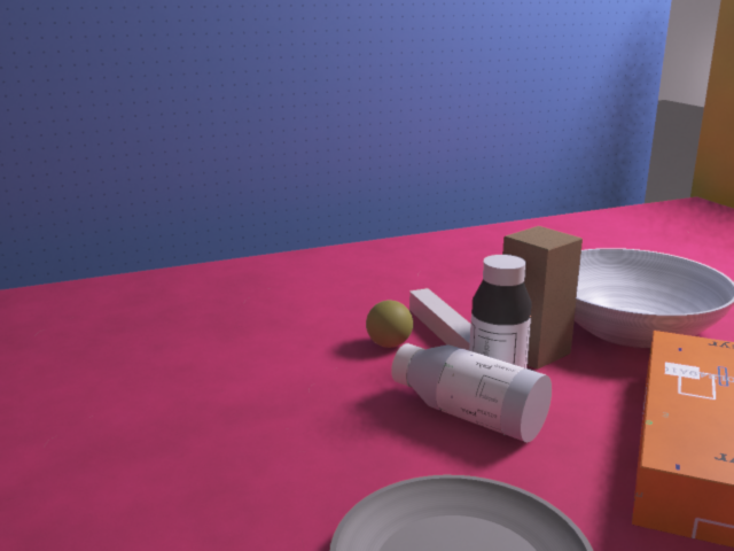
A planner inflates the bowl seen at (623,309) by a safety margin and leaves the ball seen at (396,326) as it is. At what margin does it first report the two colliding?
About 12.4 centimeters

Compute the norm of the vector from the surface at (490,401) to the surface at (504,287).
About 8.6 centimeters

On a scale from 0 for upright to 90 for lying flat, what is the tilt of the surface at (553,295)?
About 0°

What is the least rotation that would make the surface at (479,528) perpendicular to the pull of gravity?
About 0°

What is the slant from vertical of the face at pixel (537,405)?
About 0°

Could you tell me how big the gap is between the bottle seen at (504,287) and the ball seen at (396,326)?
About 6.4 centimeters

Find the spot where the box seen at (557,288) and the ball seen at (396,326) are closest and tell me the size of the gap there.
About 7.0 centimeters

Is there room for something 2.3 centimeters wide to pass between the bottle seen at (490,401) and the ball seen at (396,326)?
Yep

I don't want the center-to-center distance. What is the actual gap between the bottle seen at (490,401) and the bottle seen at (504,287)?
About 0.6 centimeters

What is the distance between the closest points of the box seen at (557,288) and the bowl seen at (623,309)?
About 0.5 centimeters

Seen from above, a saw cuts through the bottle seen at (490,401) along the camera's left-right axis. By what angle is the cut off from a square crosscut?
About 53°

